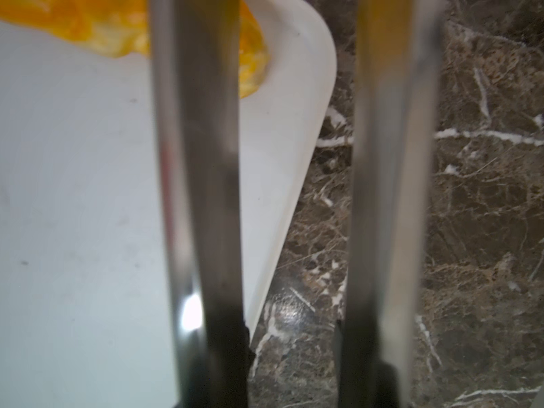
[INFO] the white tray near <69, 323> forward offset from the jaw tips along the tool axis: 5.0 centimetres
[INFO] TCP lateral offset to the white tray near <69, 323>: 16.7 centimetres to the left
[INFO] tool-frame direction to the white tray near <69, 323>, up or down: down
